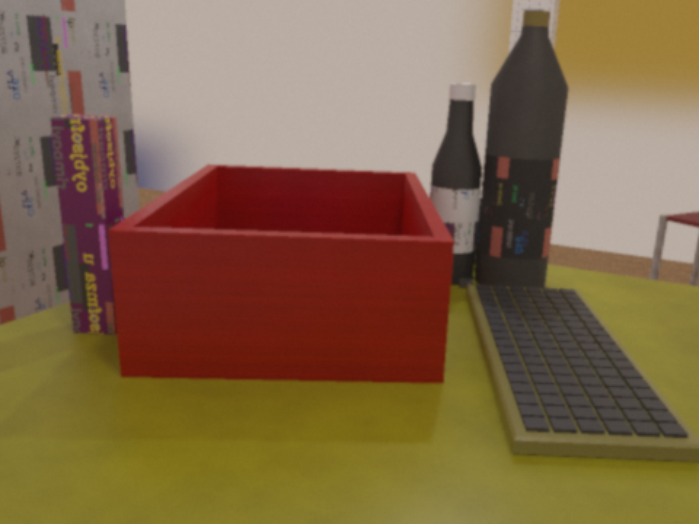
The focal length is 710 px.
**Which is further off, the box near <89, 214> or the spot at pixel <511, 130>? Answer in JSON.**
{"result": "spot at pixel <511, 130>"}

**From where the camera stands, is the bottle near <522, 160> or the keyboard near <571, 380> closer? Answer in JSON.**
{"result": "keyboard"}

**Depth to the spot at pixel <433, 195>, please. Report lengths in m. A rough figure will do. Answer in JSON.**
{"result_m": 0.84}

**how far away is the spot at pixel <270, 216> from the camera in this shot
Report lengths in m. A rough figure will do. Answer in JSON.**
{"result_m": 0.92}

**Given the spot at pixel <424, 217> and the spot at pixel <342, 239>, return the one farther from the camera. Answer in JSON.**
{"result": "spot at pixel <424, 217>"}

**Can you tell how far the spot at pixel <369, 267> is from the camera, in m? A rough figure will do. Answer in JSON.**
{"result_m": 0.55}

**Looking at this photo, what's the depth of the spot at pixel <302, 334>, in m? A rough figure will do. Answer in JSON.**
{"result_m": 0.57}

